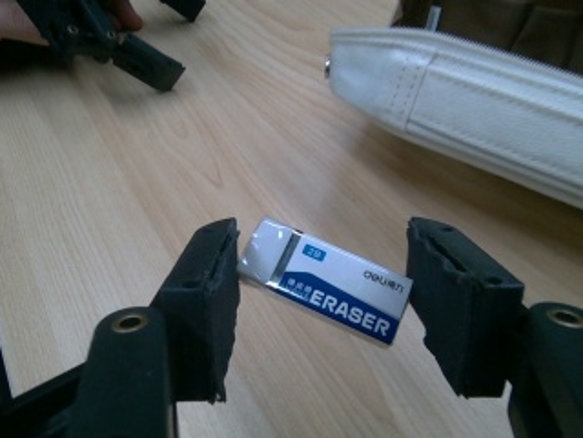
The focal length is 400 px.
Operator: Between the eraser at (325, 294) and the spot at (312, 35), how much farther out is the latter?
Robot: 20.5 cm
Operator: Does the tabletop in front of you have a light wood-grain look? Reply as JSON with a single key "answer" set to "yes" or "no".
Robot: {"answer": "yes"}
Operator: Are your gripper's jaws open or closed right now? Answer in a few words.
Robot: They are open.
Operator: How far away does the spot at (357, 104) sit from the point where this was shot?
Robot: 16.4 cm
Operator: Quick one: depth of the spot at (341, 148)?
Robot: 23.1 cm
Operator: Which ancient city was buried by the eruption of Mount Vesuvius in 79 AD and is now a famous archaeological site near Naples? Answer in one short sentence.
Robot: The city was Pompeii.
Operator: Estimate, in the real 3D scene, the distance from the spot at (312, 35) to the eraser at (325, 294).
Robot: 25.9 cm
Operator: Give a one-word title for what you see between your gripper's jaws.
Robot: Eraser
